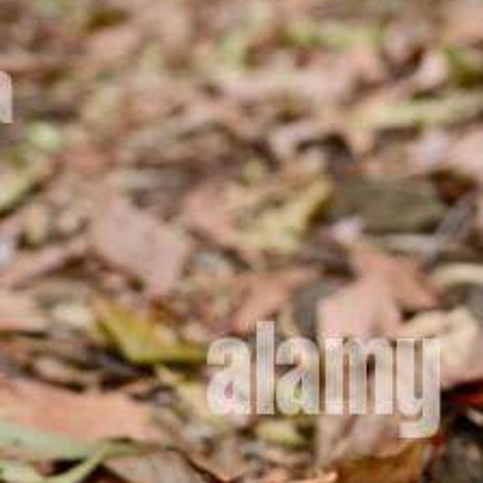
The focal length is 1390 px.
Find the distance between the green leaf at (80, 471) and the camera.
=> Approximately 51.5 centimetres.
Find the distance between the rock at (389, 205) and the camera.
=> Approximately 68.8 centimetres.
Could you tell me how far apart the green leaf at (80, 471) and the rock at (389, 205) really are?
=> Approximately 24.5 centimetres.
